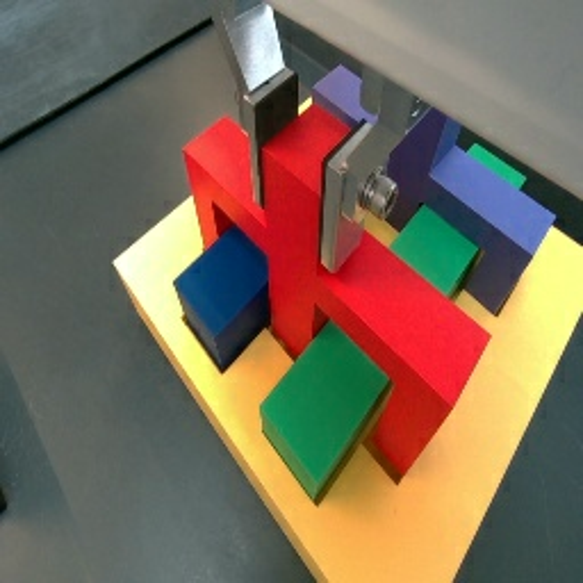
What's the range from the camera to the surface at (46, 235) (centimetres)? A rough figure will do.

Depth: 31 cm.

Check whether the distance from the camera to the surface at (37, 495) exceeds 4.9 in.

Yes.

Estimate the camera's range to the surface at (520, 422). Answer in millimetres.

Approximately 186 mm.

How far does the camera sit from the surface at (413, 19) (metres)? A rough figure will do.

Its depth is about 0.07 m.

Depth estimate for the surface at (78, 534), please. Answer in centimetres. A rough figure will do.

The depth is 21 cm.

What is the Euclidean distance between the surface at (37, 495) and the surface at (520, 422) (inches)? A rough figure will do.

11 in

